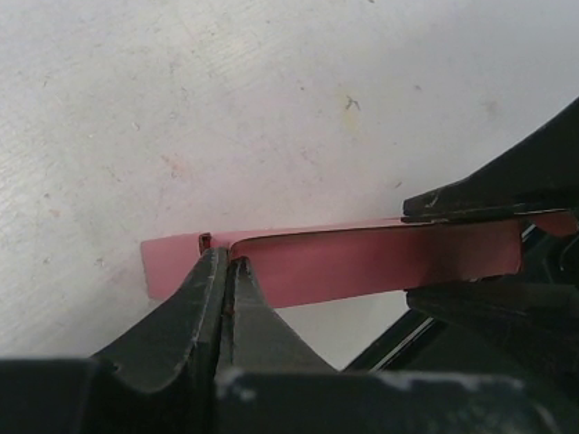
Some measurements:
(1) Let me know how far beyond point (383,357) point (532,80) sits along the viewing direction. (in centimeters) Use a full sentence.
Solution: The distance from the camera to point (532,80) exceeds that to point (383,357) by 7.1 cm.
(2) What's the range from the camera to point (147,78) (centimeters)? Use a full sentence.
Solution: Point (147,78) appears at a camera distance of 23.4 cm.
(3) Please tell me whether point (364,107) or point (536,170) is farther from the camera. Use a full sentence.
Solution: Of point (364,107) and point (536,170), the one farther from the camera is point (364,107).
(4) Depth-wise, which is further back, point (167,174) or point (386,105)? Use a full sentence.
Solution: Seen from the camera, of point (167,174) and point (386,105) the further one is point (386,105).
